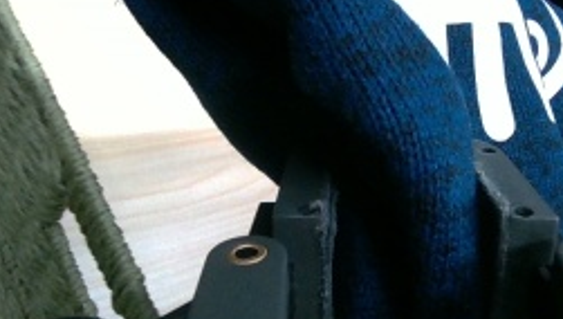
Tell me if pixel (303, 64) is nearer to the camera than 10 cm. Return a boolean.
True
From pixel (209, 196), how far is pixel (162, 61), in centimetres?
It comes to 14.2 cm.
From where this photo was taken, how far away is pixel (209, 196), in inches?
Approximately 14.8 in.
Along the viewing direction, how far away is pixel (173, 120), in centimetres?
It's about 40.7 cm away.
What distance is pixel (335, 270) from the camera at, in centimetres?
It's roughly 8.9 cm from the lens.
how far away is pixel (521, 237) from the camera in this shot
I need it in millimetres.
70 mm, roughly.
